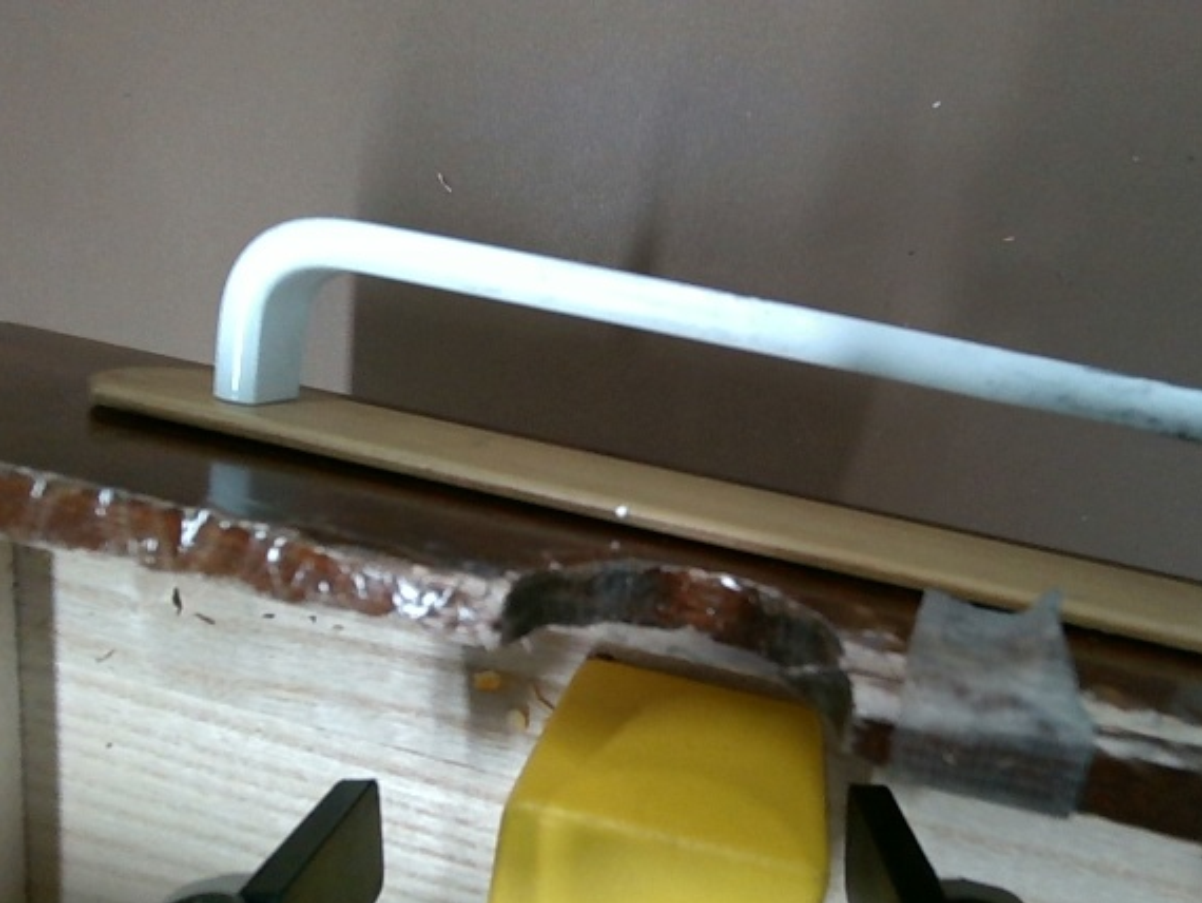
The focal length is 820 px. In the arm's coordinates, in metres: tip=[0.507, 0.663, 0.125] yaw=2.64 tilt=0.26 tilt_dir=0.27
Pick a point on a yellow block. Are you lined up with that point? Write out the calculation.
Yellow block: at (661, 847)
Spot straight below the gripper: (622, 806)
Error right in the image ~ 0.016 m
Error up in the image ~ 0.023 m (measured parallel to the ground, though from here the point appears below the landing spot)
Image right, in the arm's axes = (cos(yaw), sin(yaw)) = (cos(2.64), sin(2.64)) = (-0.877, 0.481)
Image up, in the arm's axes = (-sin(yaw), cos(yaw)) = (-0.481, -0.877)
Move = error right * image right + error up * image up = 0.016 * (-0.877, 0.481) + 0.023 * (-0.481, -0.877) = (-0.025, -0.012) m
Goal = tip + move = (0.507, 0.663) + (-0.025, -0.012) = (0.482, 0.651) m
Distance to move = sqrt((-0.025)**2 + (-0.012)**2) = 0.028 m
Lined up (within 0.02 m)? 0.028 >= 0.02, so no
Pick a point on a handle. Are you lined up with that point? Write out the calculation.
Handle: at (798, 340)
Spot straight below the gripper: (622, 806)
Error right in the image ~ 0.033 m
Error up in the image ~ 0.094 m
Image right, in the arm's axes = (cos(yaw), sin(yaw)) = (cos(2.64), sin(2.64)) = (-0.877, 0.481)
Image up, in the arm's axes = (-sin(yaw), cos(yaw)) = (-0.481, -0.877)
Move = error right * image right + error up * image up = 0.033 * (-0.877, 0.481) + 0.094 * (-0.481, -0.877) = (-0.074, -0.067) m
Goal = tip + move = (0.507, 0.663) + (-0.074, -0.067) = (0.433, 0.596) m
Distance to move = sqrt((-0.074)**2 + (-0.067)**2) = 0.100 m
Lined up (within 0.02 m)? 0.100 >= 0.02, so no
